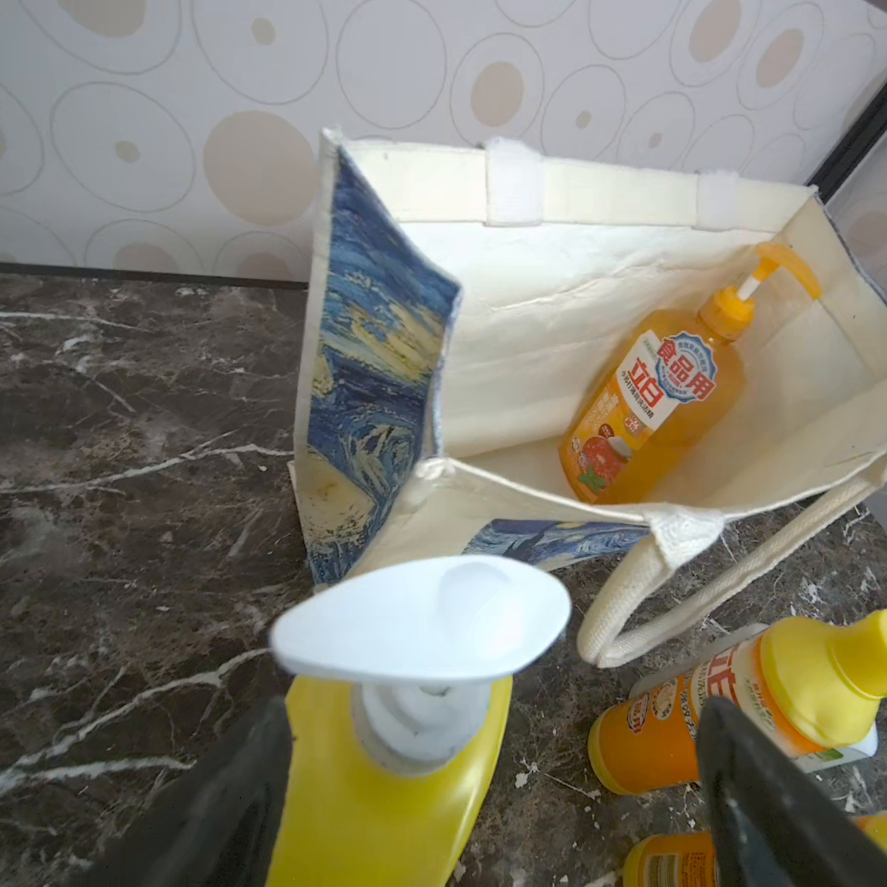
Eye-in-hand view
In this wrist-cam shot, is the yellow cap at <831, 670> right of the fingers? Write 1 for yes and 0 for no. 1
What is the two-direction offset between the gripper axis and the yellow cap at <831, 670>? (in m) It's 0.148m right and 0.093m down.
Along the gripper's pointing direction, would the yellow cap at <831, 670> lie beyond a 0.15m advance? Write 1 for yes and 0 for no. 0
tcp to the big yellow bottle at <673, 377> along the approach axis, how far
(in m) 0.306m more.
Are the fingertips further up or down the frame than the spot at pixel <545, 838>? The fingertips are further up in the frame.
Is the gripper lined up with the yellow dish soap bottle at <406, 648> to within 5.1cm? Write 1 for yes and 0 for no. 1
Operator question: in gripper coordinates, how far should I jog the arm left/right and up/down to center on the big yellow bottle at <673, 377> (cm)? You'd move 14.2cm right and 4.5cm down.
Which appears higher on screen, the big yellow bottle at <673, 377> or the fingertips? In the picture, the big yellow bottle at <673, 377> appears higher than the fingertips.
